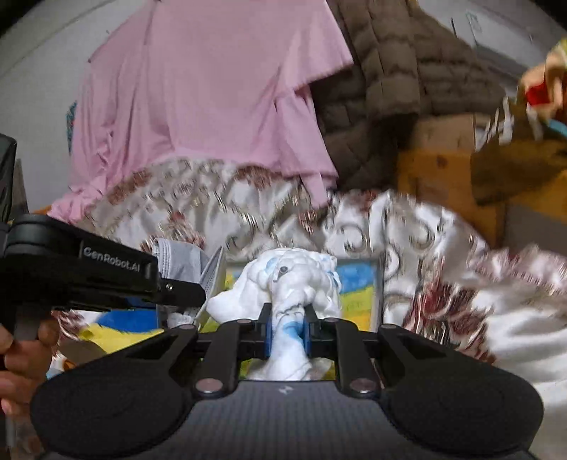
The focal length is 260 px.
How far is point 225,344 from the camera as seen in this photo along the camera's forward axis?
77 millimetres

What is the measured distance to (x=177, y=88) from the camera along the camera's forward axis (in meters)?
0.829

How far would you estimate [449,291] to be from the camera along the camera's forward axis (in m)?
0.208

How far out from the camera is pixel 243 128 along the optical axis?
900 millimetres

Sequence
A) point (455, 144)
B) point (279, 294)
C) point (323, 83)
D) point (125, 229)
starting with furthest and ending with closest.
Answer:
point (323, 83) → point (125, 229) → point (455, 144) → point (279, 294)

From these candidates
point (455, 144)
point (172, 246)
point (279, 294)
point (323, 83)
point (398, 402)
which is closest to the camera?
point (398, 402)

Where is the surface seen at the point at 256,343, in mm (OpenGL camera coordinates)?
(-11, -35, -89)

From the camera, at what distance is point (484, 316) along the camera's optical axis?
0.155 meters

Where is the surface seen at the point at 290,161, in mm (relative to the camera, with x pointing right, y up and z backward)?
(8, 218, -656)

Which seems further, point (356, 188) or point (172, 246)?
point (356, 188)

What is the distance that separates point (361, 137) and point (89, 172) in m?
1.108

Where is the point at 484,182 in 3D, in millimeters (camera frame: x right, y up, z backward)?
(269, 87, -277)

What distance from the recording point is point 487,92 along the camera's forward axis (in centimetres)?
42.8

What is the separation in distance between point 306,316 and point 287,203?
0.474 m

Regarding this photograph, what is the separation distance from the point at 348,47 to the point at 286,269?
0.672 meters

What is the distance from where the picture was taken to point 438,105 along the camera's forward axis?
0.456 m

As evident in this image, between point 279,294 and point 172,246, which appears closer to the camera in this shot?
point 279,294

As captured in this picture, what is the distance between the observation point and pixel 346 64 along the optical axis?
1.753ft

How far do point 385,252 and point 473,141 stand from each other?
0.835 ft

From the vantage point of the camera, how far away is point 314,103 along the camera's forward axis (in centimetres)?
66.0

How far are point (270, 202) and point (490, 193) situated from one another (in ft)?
1.407

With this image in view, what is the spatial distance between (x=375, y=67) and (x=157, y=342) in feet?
2.018
